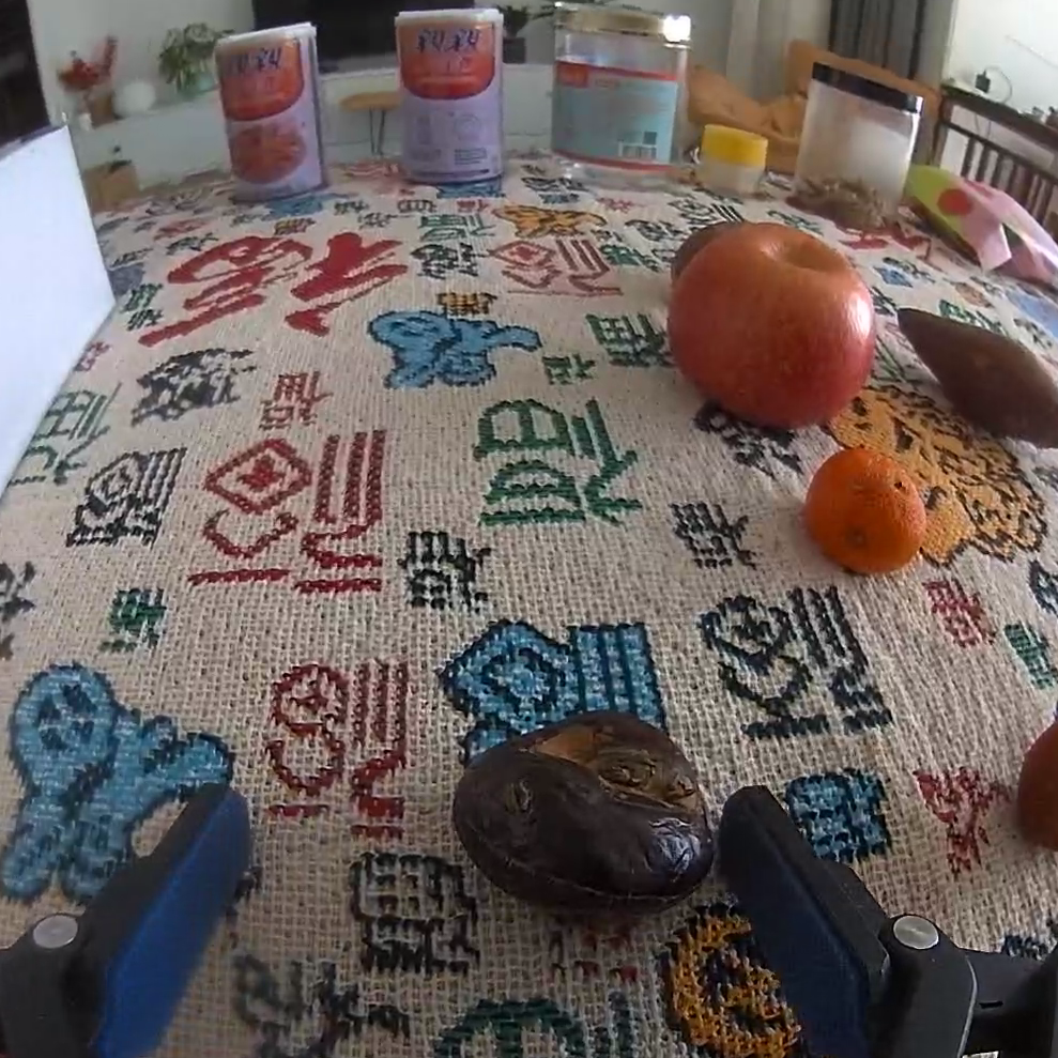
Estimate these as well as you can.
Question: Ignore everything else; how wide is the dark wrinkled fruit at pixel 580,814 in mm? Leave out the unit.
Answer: 37

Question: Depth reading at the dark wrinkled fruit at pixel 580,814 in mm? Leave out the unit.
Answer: 92

